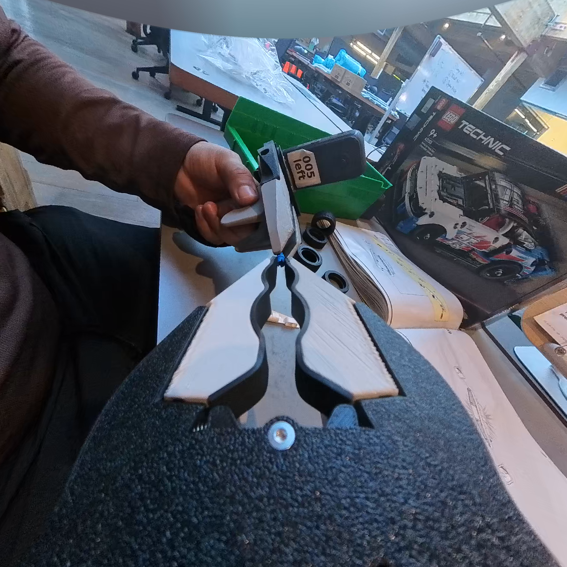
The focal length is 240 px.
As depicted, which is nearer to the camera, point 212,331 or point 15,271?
point 212,331

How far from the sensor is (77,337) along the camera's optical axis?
0.868ft

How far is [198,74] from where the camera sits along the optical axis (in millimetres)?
513

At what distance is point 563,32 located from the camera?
167.73 inches

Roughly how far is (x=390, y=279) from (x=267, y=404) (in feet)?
0.883

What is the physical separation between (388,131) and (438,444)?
4.174m

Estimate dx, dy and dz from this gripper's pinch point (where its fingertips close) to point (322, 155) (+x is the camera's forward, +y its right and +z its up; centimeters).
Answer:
(9.9, 4.2, 12.1)

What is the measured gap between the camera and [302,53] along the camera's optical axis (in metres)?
3.975

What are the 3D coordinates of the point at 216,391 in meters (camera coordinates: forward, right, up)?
(0.064, -0.018, -0.029)

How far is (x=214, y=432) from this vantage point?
5.2cm

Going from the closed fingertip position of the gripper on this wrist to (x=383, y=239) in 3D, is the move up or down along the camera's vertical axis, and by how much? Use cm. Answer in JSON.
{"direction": "up", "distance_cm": 8.7}

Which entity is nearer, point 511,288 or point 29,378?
point 29,378

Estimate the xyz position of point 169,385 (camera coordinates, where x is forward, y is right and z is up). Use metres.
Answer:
(0.065, -0.031, -0.028)

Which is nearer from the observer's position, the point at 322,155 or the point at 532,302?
the point at 322,155

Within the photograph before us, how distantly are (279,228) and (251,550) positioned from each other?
0.147 meters

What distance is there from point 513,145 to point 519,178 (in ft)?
0.194

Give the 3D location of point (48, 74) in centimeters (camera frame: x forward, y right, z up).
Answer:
(23.5, -23.2, 20.7)

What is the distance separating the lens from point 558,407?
40.5cm

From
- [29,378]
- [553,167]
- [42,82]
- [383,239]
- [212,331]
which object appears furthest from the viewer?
[383,239]

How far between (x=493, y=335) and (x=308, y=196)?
0.463 metres

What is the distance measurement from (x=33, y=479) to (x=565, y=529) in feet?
1.650

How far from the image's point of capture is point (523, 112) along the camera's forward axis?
4812 millimetres

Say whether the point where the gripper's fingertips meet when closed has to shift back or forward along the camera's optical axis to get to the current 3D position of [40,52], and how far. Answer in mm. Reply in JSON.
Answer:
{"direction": "forward", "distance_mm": 86}

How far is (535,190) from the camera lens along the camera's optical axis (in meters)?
0.363

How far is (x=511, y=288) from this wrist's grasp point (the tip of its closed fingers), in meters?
0.427

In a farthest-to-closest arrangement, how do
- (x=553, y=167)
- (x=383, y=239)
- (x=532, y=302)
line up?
(x=383, y=239) → (x=532, y=302) → (x=553, y=167)

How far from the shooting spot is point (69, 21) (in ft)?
8.913
